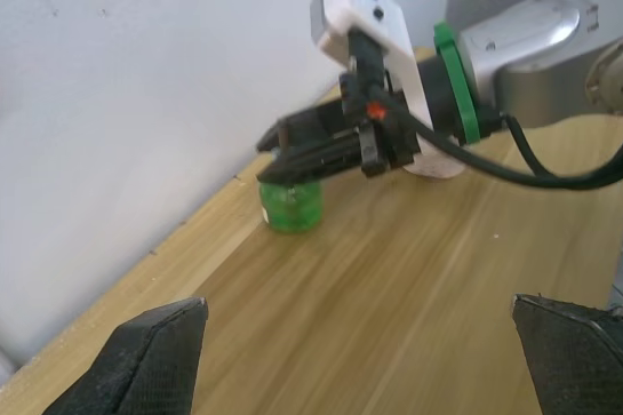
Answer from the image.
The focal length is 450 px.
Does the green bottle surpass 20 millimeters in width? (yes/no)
yes

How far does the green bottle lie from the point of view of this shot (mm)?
306

